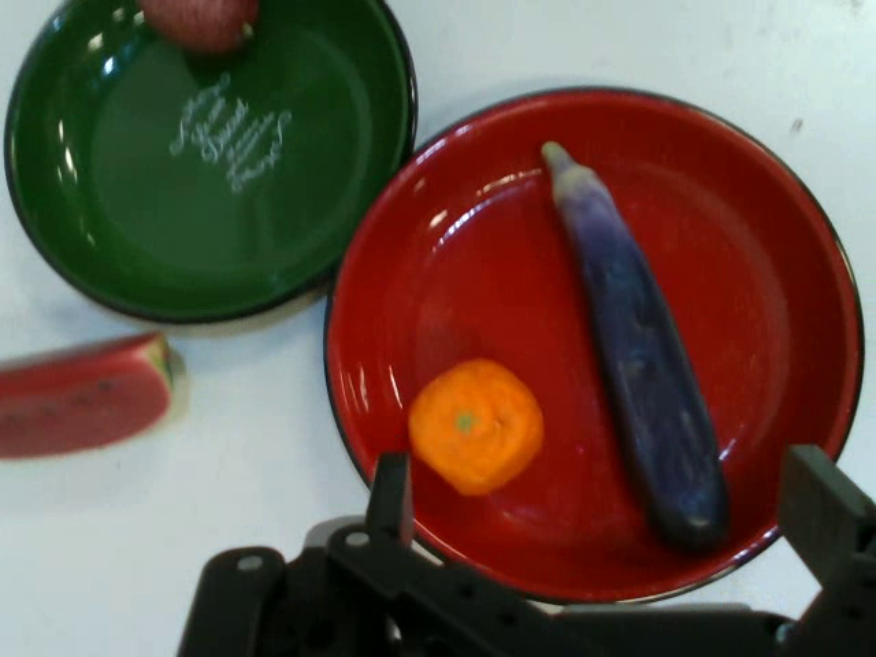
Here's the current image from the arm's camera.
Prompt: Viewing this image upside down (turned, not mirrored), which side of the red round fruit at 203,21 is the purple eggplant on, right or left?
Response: left

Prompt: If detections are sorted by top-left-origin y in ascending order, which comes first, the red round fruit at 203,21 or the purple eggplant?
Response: the red round fruit

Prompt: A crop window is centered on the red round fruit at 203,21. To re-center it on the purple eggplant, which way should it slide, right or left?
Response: right

